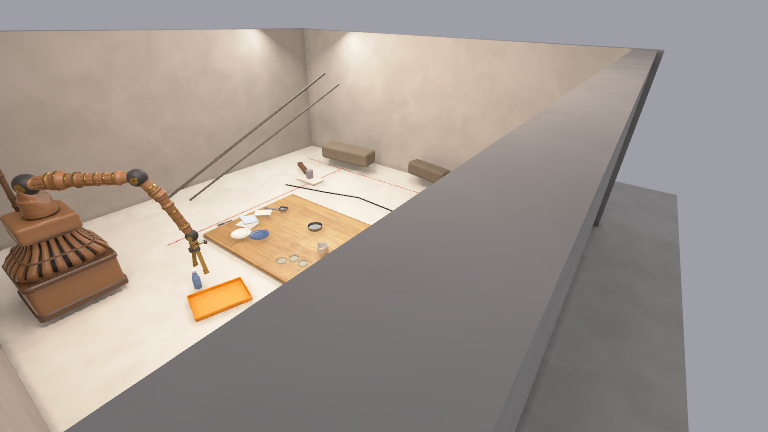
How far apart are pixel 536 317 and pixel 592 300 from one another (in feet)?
10.38

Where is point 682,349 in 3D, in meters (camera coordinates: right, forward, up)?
(2.111, 2.497, -0.944)

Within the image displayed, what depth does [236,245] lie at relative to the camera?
11.068 feet

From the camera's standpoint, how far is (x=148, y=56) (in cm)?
377.5

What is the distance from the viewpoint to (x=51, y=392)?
6.861ft

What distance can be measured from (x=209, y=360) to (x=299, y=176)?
4815mm

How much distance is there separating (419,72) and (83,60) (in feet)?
11.51

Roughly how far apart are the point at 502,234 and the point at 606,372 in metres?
2.57

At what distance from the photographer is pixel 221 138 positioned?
4740 mm

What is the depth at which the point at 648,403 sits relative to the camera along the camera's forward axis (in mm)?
2134

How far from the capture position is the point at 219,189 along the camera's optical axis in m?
4.54

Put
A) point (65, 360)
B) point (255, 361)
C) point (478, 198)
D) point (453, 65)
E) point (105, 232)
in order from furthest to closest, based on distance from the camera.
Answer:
point (453, 65), point (105, 232), point (65, 360), point (478, 198), point (255, 361)

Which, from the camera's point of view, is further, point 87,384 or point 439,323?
point 87,384

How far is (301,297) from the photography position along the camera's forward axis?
10.77 inches

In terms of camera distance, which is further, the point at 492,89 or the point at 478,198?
the point at 492,89

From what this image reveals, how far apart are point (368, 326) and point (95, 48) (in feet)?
14.83

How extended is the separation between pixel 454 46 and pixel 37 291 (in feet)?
14.36

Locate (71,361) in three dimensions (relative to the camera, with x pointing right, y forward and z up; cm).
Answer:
(-201.6, 227.8, -93.8)

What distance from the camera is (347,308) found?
265 millimetres

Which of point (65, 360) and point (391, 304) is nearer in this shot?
point (391, 304)

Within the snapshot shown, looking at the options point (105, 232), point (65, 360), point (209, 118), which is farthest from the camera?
point (209, 118)

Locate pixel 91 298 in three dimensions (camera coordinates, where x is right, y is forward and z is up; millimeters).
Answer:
(-2227, 2689, -628)

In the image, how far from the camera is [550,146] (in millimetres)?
622
